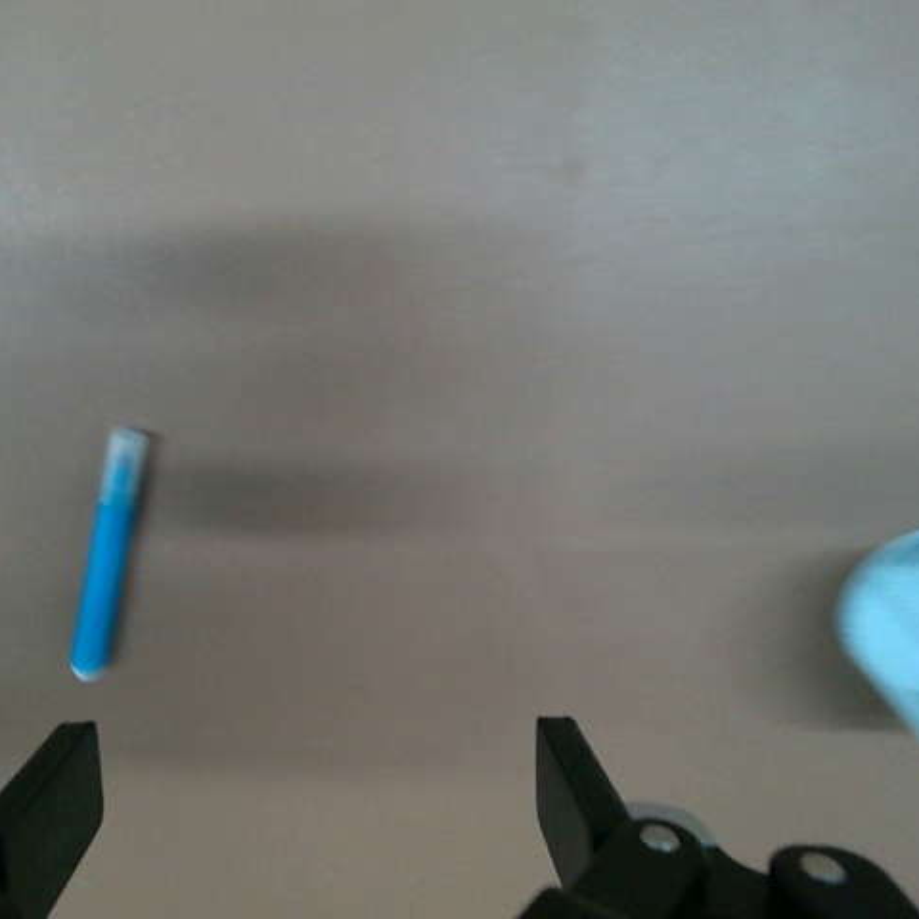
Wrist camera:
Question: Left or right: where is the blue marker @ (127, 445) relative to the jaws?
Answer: From what I can see, left.

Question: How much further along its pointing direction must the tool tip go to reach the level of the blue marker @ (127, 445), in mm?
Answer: 180 millimetres from the fingertips.

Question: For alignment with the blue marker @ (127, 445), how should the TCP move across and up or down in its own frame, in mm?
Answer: Go 97 millimetres left and 47 millimetres up.

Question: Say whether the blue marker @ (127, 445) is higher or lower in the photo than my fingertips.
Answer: The blue marker @ (127, 445) is higher in the photo.

